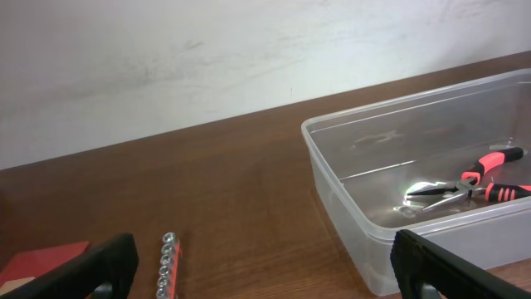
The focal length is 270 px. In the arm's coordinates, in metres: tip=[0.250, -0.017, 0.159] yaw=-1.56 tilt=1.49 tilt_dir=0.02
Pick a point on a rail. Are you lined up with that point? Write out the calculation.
Rail: at (166, 266)
Going straight down, the gripper lands: below the picture
Error right in the picture ≈ -0.130 m
Error up in the picture ≈ 0.112 m
Picture right, in the arm's axes = (cos(yaw), sin(yaw)) = (cos(-1.56), sin(-1.56)) = (0.011, -1.000)
Picture up, in the arm's axes = (-sin(yaw), cos(yaw)) = (1.000, 0.011)
Move = error right × picture right + error up × picture up = -0.130 × (0.011, -1.000) + 0.112 × (1.000, 0.011) = (0.111, 0.131) m
Goal = tip + move = (0.250, -0.017) + (0.111, 0.131) = (0.361, 0.114) m
Length of the move = √(0.111² + 0.131²) = 0.172 m
Lined up (within 0.02 m)? 0.172 ≥ 0.02, so no
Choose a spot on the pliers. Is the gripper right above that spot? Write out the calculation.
Pliers: at (475, 179)
Going straight down, the gripper lands: below the picture
Error right in the picture ≈ 0.225 m
Error up in the picture ≈ 0.188 m
Picture right, in the arm's axes = (cos(yaw), sin(yaw)) = (cos(-1.56), sin(-1.56)) = (0.011, -1.000)
Picture up, in the arm's axes = (-sin(yaw), cos(yaw)) = (1.000, 0.011)
Move = error right × picture right + error up × picture up = 0.225 × (0.011, -1.000) + 0.188 × (1.000, 0.011) = (0.190, -0.223) m
Goal = tip + move = (0.250, -0.017) + (0.190, -0.223) = (0.440, -0.240) m
Length of the move = √(0.190² + (-0.223)²) = 0.293 m
Lined up (within 0.02 m)? 0.293 ≥ 0.02, so no
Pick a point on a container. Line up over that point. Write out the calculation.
Container: at (348, 207)
Going straight down, the gripper lands: below the picture
Error right in the picture ≈ 0.053 m
Error up in the picture ≈ 0.094 m
Picture right, in the arm's axes = (cos(yaw), sin(yaw)) = (cos(-1.56), sin(-1.56)) = (0.011, -1.000)
Picture up, in the arm's axes = (-sin(yaw), cos(yaw)) = (1.000, 0.011)
Move = error right × picture right + error up × picture up = 0.053 × (0.011, -1.000) + 0.094 × (1.000, 0.011) = (0.095, -0.052) m
Goal = tip + move = (0.250, -0.017) + (0.095, -0.052) = (0.345, -0.069) m
Length of the move = √(0.095² + (-0.052)²) = 0.108 m
Already lined up (within 0.02 m)? 0.108 ≥ 0.02, so no
